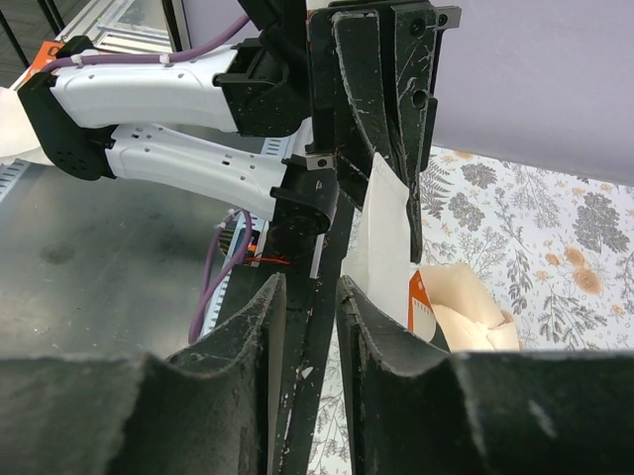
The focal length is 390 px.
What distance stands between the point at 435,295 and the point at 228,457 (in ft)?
1.357

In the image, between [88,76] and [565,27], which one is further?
[565,27]

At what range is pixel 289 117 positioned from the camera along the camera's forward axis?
0.317 m

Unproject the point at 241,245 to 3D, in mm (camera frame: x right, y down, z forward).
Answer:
(-104, 10, 543)

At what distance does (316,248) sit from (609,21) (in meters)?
0.511

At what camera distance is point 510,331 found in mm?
384

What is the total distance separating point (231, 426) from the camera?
57 millimetres

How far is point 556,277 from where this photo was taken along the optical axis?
0.565m

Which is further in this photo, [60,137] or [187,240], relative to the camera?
[187,240]

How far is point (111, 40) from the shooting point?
0.772 meters

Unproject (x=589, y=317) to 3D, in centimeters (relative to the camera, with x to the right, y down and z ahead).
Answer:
(38.3, 10.9, 53.6)

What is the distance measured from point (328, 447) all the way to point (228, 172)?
12.66 inches

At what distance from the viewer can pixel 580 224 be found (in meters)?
0.622

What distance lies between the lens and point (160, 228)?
54.9 centimetres

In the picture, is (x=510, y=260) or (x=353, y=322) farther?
(x=510, y=260)

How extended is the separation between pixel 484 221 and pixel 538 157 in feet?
0.720

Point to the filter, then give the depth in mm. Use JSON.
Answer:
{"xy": [382, 238], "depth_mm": 168}

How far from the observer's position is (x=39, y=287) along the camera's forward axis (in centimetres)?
48.9
